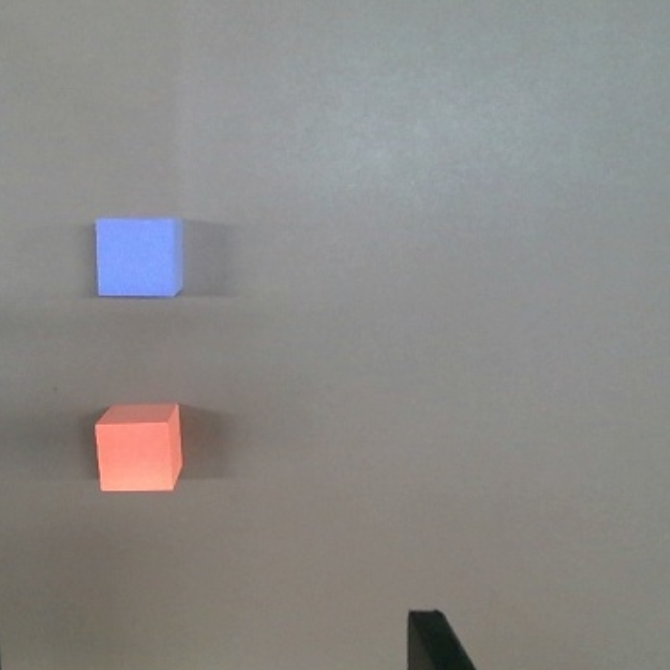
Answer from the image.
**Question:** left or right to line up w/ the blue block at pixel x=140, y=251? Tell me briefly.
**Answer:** It's left for the blue block at pixel x=140, y=251.

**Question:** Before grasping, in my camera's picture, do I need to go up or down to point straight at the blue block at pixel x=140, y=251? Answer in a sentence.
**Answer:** Head up to aim at the blue block at pixel x=140, y=251.

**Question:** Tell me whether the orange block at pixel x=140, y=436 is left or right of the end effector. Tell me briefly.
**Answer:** Easy: left.

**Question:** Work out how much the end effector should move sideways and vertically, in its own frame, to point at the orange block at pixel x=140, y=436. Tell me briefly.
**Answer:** Move the gripper 76 mm left and 42 mm down.

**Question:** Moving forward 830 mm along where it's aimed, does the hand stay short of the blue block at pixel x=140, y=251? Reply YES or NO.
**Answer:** NO.

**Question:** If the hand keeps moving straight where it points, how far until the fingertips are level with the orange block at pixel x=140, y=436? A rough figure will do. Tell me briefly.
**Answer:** Around 412 mm to go.

